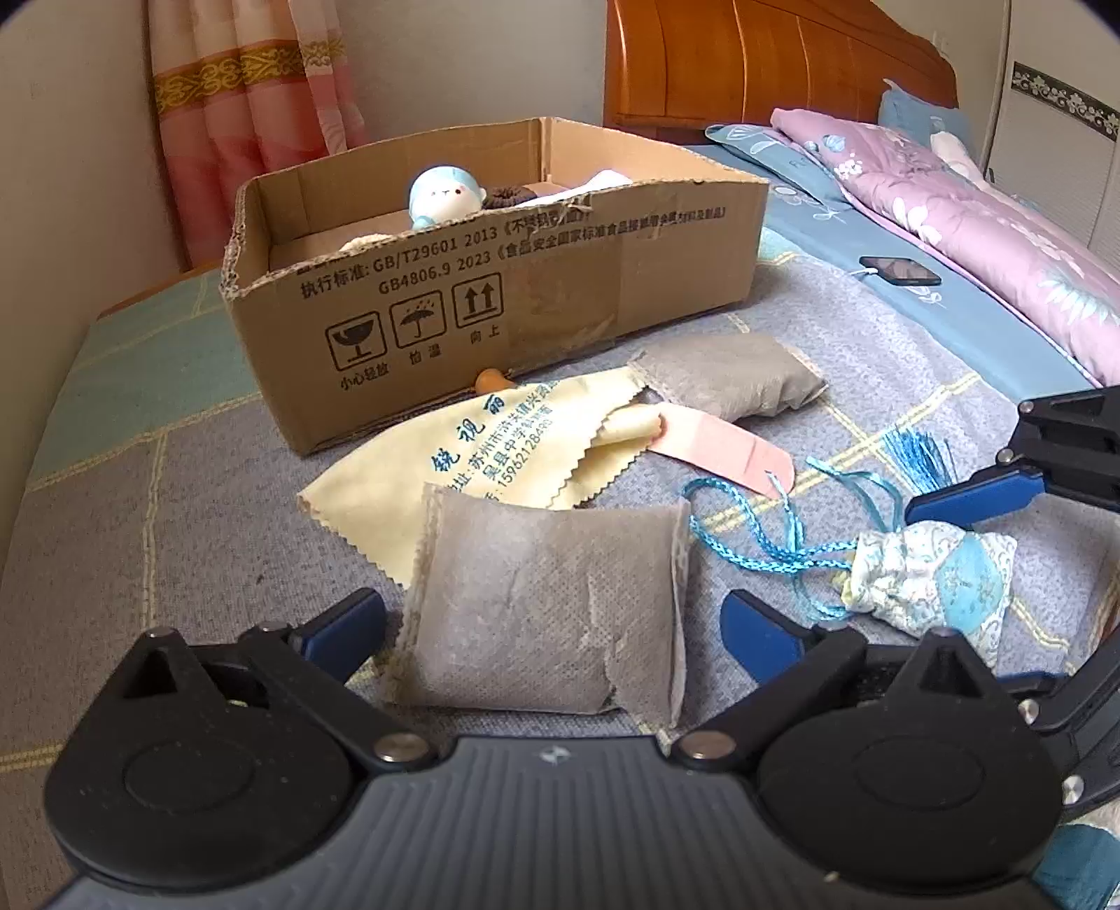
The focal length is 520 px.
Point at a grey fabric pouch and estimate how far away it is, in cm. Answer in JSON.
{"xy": [526, 607], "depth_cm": 12.7}
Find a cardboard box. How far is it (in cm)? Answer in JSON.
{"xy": [351, 342], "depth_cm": 16.9}
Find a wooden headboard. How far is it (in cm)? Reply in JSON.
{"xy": [686, 64], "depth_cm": 91.4}
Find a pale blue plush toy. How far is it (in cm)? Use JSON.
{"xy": [445, 194], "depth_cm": 27.1}
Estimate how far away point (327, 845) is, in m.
0.037
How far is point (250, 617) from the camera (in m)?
0.145
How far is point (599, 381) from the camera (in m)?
0.211
